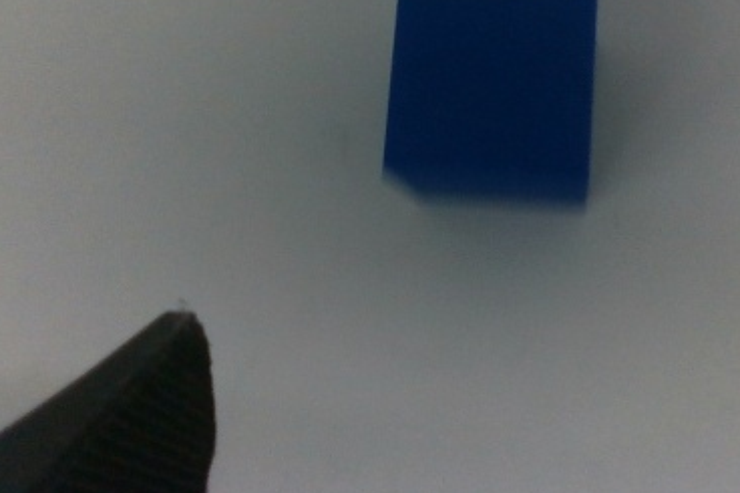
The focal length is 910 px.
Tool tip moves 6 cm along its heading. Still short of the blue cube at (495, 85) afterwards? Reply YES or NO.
YES
